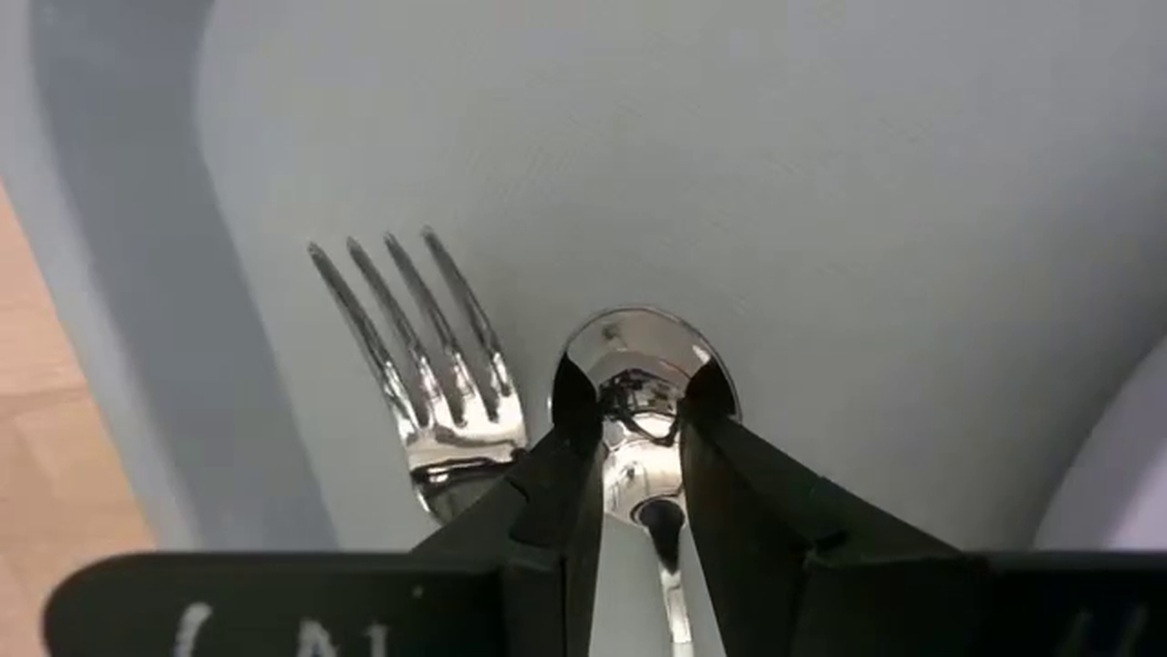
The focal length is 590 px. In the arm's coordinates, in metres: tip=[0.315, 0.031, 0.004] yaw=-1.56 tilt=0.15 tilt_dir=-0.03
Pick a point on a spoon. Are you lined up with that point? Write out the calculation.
Spoon: pixel (637, 406)
Where the gripper would land: (639, 424)
Error right in the picture ≈ -0.001 m
Error up in the picture ≈ 0.003 m
Picture right, in the arm's axes = (cos(yaw), sin(yaw)) = (cos(-1.56), sin(-1.56)) = (0.011, -1.000)
Picture up, in the arm's axes = (-sin(yaw), cos(yaw)) = (1.000, 0.011)
Move = error right × picture right + error up × picture up = -0.001 × (0.011, -1.000) + 0.003 × (1.000, 0.011) = (0.003, 0.001) m
New position = tip + move = (0.315, 0.031) + (0.003, 0.001) = (0.318, 0.032) m
Length of the move = √(0.003² + 0.001²) = 0.003 m
Lined up (within 0.02 m)? 0.003 < 0.02, so yes
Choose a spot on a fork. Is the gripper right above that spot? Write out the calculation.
Fork: pixel (423, 358)
Where the gripper would land: (639, 424)
Error right in the picture ≈ -0.043 m
Error up in the picture ≈ 0.012 m
Picture right, in the arm's axes = (cos(yaw), sin(yaw)) = (cos(-1.56), sin(-1.56)) = (0.011, -1.000)
Picture up, in the arm's axes = (-sin(yaw), cos(yaw)) = (1.000, 0.011)
Move = error right × picture right + error up × picture up = -0.043 × (0.011, -1.000) + 0.012 × (1.000, 0.011) = (0.012, 0.043) m
New position = tip + move = (0.315, 0.031) + (0.012, 0.043) = (0.327, 0.074) m
Length of the move = √(0.012² + 0.043²) = 0.045 m
Lined up (within 0.02 m)? 0.045 ≥ 0.02, so no
